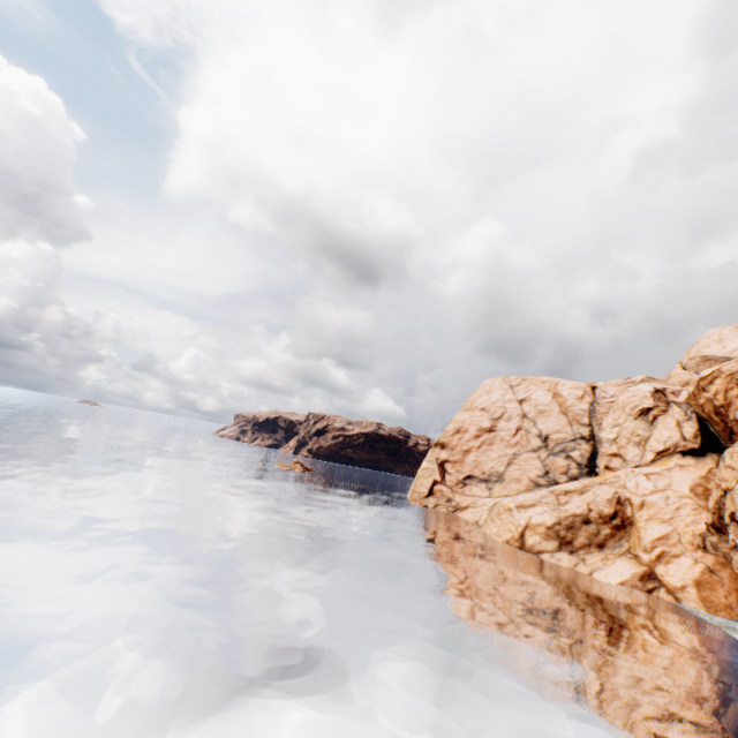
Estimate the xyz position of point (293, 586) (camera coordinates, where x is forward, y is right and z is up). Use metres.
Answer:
(20.28, -4.15, -11.95)

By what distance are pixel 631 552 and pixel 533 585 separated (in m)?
14.0

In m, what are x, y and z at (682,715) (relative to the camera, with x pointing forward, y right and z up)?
(14.74, 12.51, -13.84)

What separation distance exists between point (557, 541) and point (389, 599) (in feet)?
85.3

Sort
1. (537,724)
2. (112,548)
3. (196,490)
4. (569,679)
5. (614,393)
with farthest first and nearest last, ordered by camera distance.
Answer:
(614,393)
(196,490)
(112,548)
(569,679)
(537,724)

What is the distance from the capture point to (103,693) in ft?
35.0

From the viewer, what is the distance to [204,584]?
1866cm

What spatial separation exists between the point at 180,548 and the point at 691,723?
2570 centimetres

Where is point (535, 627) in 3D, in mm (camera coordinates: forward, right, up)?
(20453, 9236, -14349)

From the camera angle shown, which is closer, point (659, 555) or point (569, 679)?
point (569, 679)

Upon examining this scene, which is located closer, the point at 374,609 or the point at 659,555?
the point at 374,609

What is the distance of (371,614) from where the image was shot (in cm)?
1862

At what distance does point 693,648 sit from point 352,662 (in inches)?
850

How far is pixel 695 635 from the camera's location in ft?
78.0

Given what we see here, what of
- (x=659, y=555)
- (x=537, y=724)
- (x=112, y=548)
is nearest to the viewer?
(x=537, y=724)

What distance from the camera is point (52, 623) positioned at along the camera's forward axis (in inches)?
527

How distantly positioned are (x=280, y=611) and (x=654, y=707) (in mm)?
16028

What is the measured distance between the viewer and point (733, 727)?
14.6 meters

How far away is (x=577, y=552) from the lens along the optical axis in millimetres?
37250

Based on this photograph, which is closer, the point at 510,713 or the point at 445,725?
the point at 445,725

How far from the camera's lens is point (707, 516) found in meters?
33.3

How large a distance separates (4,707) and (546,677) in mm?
18597

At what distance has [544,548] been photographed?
126 ft
